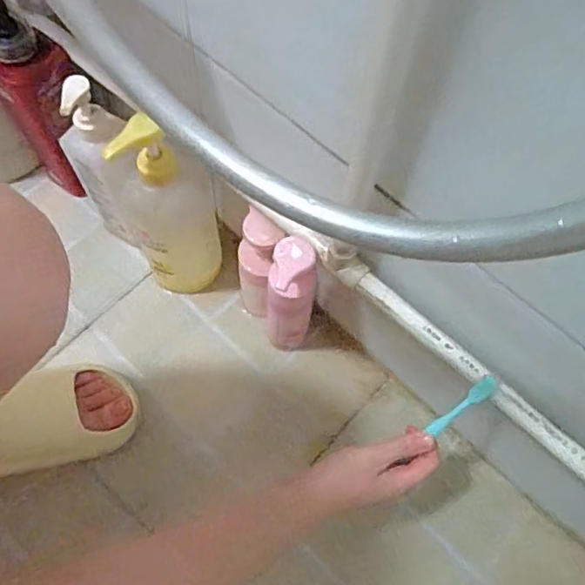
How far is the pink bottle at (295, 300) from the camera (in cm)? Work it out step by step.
Opposite edges: (295, 235), (288, 351)
Actual span ~ 11.6 cm
Apparent span = sqrt((295 - 288)**2 + (351 - 235)**2) = 116 px
Focal length ~ 560 px
Distance = focal length * actual span / apparent span = 560 * 11.6 / 116 = 56.0 cm
